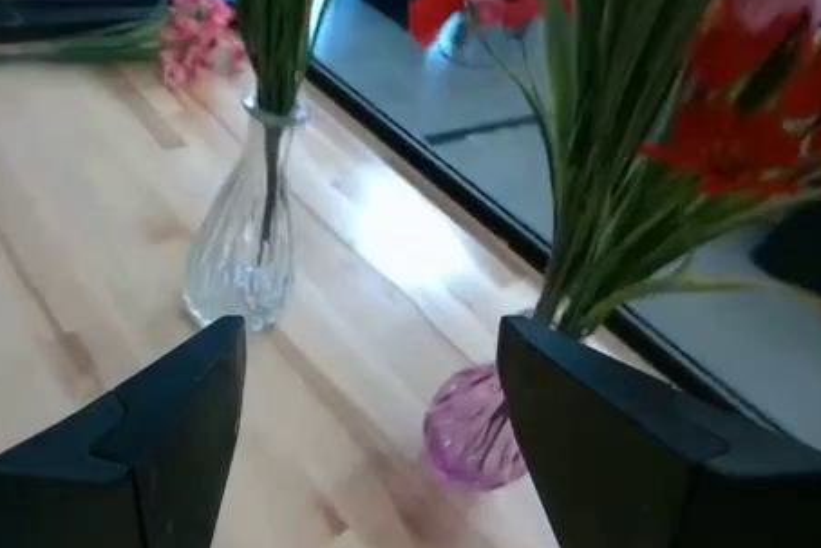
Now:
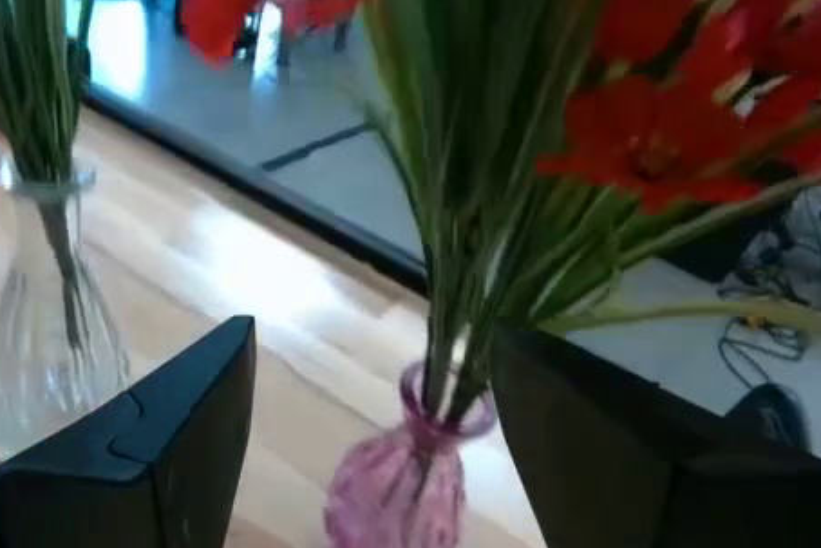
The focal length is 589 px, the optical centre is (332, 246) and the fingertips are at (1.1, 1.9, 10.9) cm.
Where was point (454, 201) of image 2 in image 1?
[576, 165]
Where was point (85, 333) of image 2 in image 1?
[274, 235]
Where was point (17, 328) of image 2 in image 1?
[226, 220]
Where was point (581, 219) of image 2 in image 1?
[676, 200]
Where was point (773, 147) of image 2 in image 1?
out of view
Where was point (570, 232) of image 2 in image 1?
[665, 208]
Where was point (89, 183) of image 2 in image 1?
[304, 120]
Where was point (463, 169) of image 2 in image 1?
[585, 143]
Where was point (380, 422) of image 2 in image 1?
[478, 362]
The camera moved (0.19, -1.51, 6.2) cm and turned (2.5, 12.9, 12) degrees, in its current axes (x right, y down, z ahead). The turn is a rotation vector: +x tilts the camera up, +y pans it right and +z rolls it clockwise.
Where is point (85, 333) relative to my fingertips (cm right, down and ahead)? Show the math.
Match in image 1: (274, 235)
Lens distortion: small
Corrected for the turn = (274, 235) rotated by (-2.5, -12.9, -12) degrees = (137, 288)
Disparity in x = 137 - 85 = 52 px
Pixels from centre = 137 - 332 = -195 px
Depth = (focal length · move right - pixels from centre · move ahead) / disparity = (589 · 0.19 - (-195) · 6.2) / 52 = (111.91 - (-1209)) / 52 = 1320.91 / 52 = 25.4 cm
Right of the camera = (x - centre x) · depth / focal length = (85 - 332) · 25.4 / 589 = -10.7 cm
Down from the camera = (y - centre y) · depth / focal length = (333 - 246) · 25.4 / 589 = 3.8 cm
Offset = (right, down, depth) - fingertips = (-10.7, 3.8, 25.4) - (1.1, 1.9, 10.9) = (-11.8, 1.9, 14.5) cm
Between the fingers? no
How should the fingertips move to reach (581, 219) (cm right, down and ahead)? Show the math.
Match in image 1: (676, 200)
Lens distortion: small
Corrected for the turn = (676, 200) rotated by (-2.5, -12.9, -12) degrees = (504, 178)
Disparity in x = 504 - 581 = -77 px
Pixels from centre = 504 - 332 = 172 px
Depth = (focal length · move right - pixels from centre · move ahead) / disparity = (589 · 0.19 - 172 · 6.2) / (-77) = (111.91 - 1066.4) / (-77) = -954.49 / (-77) = 12.4 cm
Right of the camera = (x - centre x) · depth / focal length = (581 - 332) · 12.4 / 589 = 5.2 cm
Down from the camera = (y - centre y) · depth / focal length = (219 - 246) · 12.4 / 589 = -0.6 cm
Offset = (right, down, depth) - fingertips = (5.2, -0.6, 12.4) - (1.1, 1.9, 10.9) = (4.1, -2.5, 1.5) cm
Between the fingers? no
